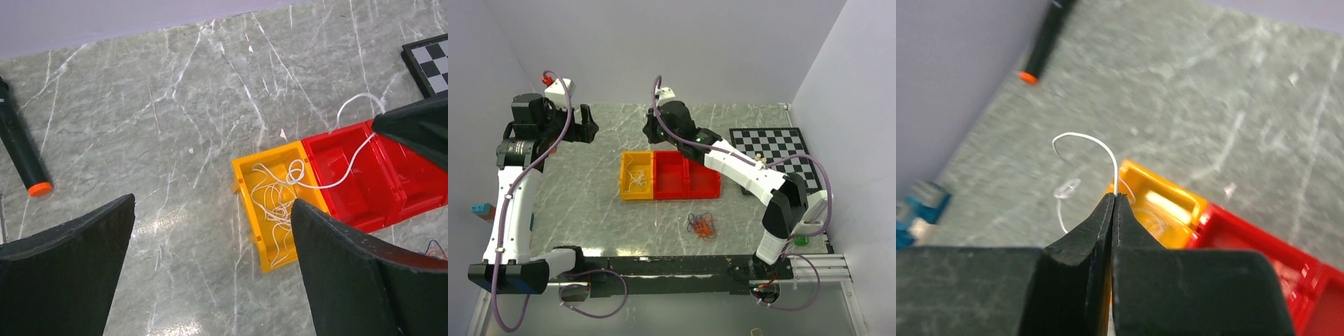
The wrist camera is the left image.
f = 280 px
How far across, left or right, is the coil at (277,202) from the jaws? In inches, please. right by 3.9 inches
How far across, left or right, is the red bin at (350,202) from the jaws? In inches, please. right by 9.4 inches
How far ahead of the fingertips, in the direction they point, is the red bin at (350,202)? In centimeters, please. 19.4 centimeters
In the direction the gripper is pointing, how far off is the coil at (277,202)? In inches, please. 7.3 inches
